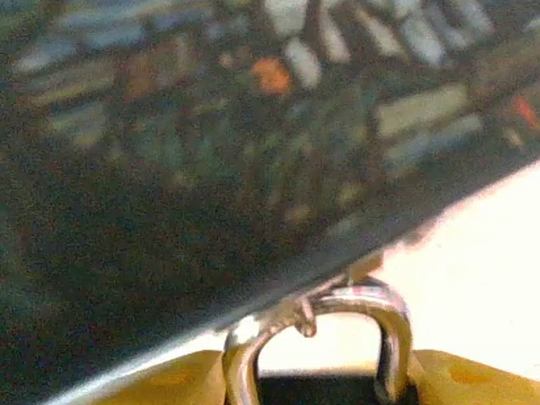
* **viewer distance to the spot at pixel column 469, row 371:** 3 inches
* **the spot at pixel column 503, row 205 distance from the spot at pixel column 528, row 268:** 4 inches
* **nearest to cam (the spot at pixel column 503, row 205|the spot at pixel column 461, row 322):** The spot at pixel column 503, row 205
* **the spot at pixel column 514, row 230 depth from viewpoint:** 14 inches
